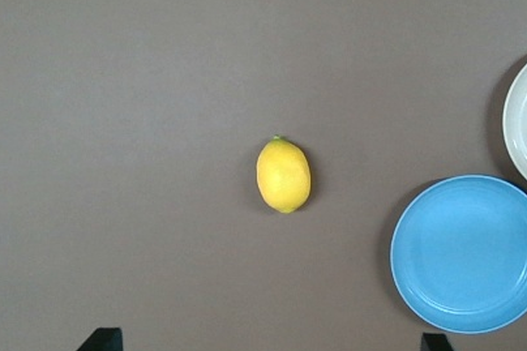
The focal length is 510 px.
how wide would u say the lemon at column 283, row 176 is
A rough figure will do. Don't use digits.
Sixty-one millimetres.

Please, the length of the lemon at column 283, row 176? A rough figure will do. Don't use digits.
Eighty-seven millimetres.

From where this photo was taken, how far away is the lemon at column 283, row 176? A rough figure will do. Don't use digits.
Five hundred eighty-two millimetres.

